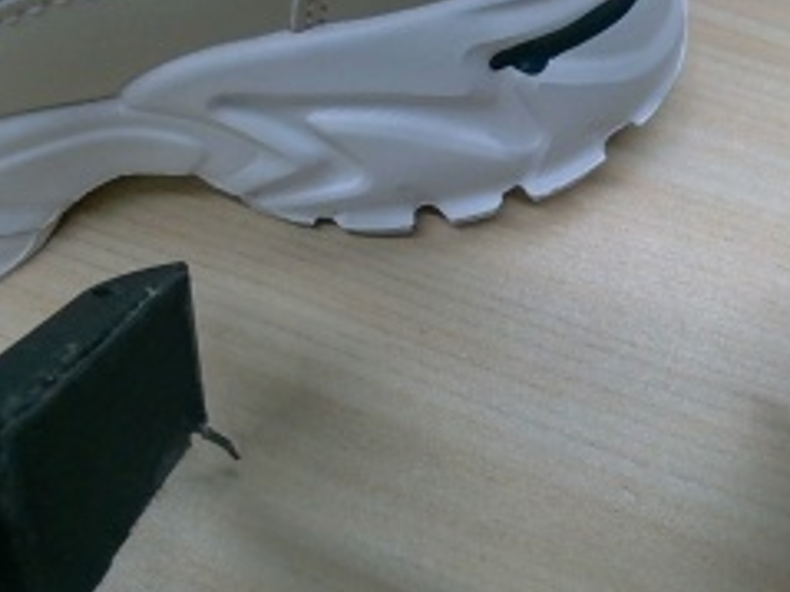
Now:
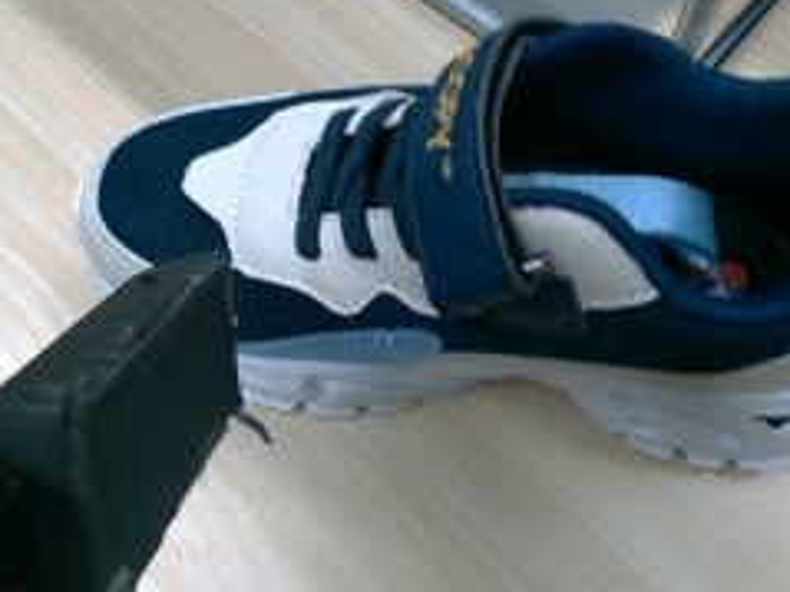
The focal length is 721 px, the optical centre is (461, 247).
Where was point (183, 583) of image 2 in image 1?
out of view
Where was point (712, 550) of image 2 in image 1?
[530, 342]
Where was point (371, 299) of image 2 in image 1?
out of view
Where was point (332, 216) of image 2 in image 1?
out of view
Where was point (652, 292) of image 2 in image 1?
out of view
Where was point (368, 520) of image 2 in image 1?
out of view
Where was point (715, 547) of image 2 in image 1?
[535, 335]
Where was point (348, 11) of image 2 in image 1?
out of view
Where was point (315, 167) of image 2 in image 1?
out of view
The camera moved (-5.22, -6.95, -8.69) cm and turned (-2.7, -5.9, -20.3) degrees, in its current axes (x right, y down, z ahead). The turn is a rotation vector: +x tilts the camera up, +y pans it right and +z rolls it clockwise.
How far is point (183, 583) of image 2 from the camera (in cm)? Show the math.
Match in image 1: out of view, so can't triangulate
Depth ≈ 18.6 cm
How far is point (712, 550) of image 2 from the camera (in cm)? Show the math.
Match in image 1: (530, 342)
Lens distortion: small
Without the rotation = (530, 342) rotated by (2.7, 5.9, 20.3) degrees = (572, 340)
Disparity in y = 340 - 550 = -210 px
Pixels from centre = 340 - 247 = 93 px
Depth = (focal length * move down - pixels from centre * move ahead) / disparity = (721 * (-6.95) - 93 * (-8.69)) / (-210) = (-5010.95 - (-808.17)) / (-210) = -4202.78 / (-210) = 20.0 cm
